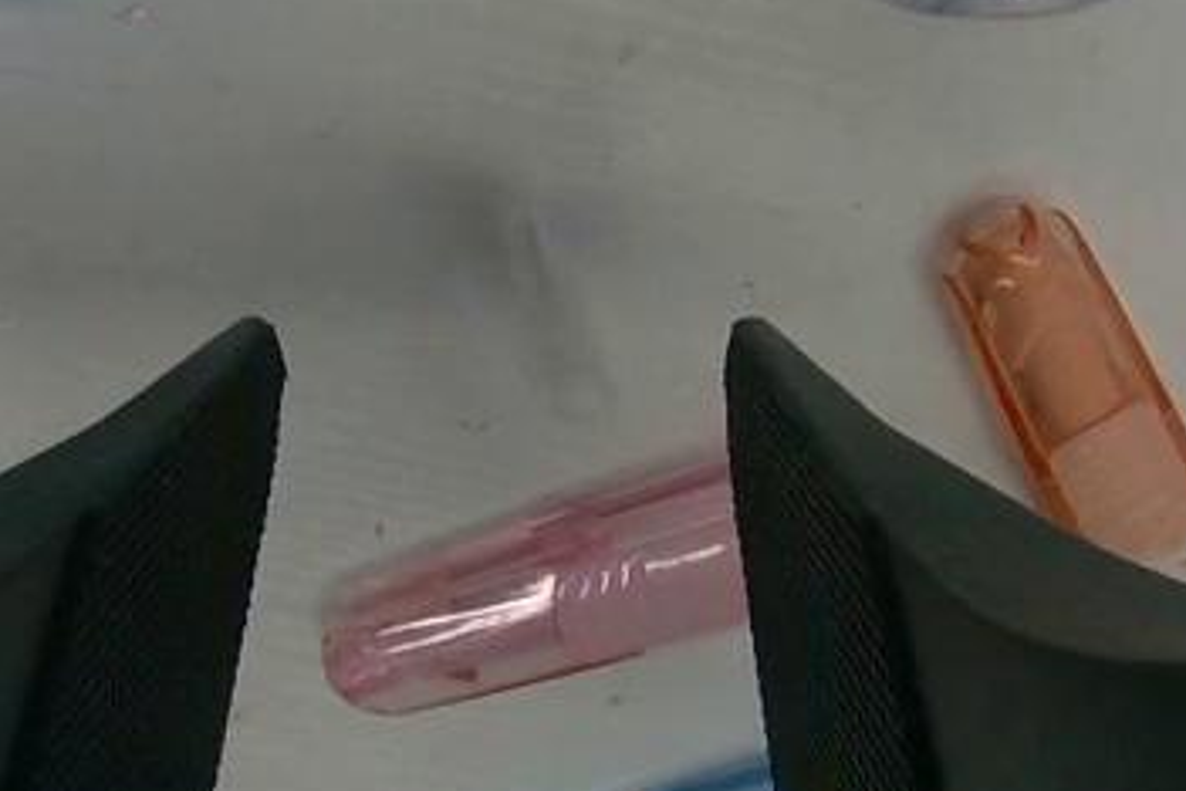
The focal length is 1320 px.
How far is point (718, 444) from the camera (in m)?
0.202
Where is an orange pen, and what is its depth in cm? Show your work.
Position in the image: (1120, 478)
Opposite edges: (1017, 446), (1156, 377)
Span in pixels = sqrt((1156 - 1017)**2 + (446 - 377)**2) = 155 px
Real span ~ 2.3 cm
Depth = focal length * real span / span in pixels = 1320 * 2.3 / 155 = 19.6 cm
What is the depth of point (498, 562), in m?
0.200
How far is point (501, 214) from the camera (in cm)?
18.4
